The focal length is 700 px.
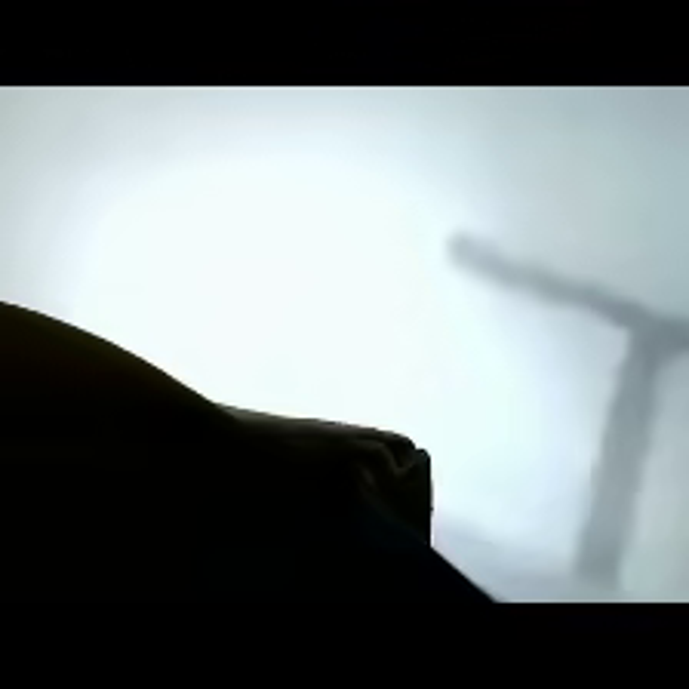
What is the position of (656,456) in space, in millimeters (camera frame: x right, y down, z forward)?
(161, 33, 318)

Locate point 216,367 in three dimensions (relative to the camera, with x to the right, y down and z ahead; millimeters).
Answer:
(-38, -7, 322)

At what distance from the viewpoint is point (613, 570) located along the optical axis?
314 mm

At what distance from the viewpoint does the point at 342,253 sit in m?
0.329

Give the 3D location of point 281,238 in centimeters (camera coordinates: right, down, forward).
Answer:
(-0.8, -6.8, 32.9)

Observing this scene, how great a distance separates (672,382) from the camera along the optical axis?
0.320 m

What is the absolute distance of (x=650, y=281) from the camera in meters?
0.326

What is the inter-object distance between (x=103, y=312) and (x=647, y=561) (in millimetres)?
270

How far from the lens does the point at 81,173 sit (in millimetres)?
332

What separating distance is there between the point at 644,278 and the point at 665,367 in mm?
42

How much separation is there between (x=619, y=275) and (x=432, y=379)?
9.9cm

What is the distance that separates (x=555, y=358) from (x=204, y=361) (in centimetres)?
16.0

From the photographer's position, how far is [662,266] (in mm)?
327

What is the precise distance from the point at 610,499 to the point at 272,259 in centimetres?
18.8

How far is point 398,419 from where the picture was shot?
0.321m

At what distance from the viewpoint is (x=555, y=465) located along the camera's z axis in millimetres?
318

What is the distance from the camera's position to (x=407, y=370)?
0.323m
